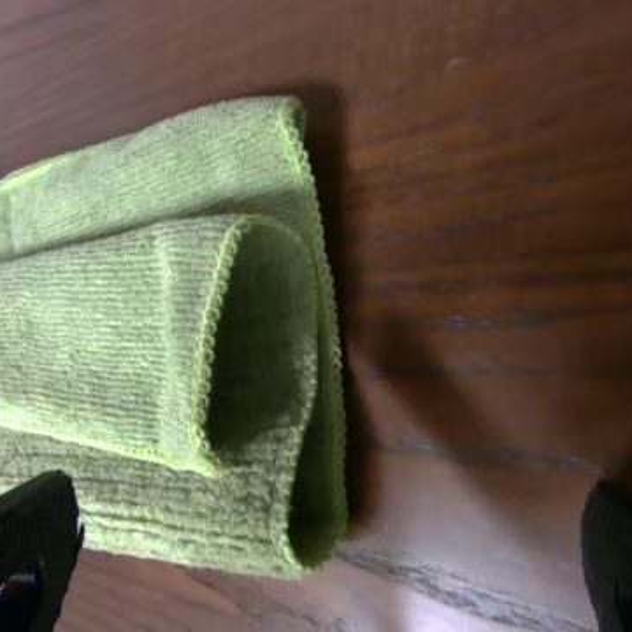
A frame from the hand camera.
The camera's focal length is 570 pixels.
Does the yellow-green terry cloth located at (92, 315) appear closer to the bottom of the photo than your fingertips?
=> No.
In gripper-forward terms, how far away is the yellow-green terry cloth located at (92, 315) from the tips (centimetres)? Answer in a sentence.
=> The along-axis distance from the fingertips to the yellow-green terry cloth located at (92, 315) works out to 7.0 centimetres.
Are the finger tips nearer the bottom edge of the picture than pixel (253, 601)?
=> No.
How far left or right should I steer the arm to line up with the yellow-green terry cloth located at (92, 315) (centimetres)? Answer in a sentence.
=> The lateral move that lines the hand up with the yellow-green terry cloth located at (92, 315) is 6.5 centimetres to the left.
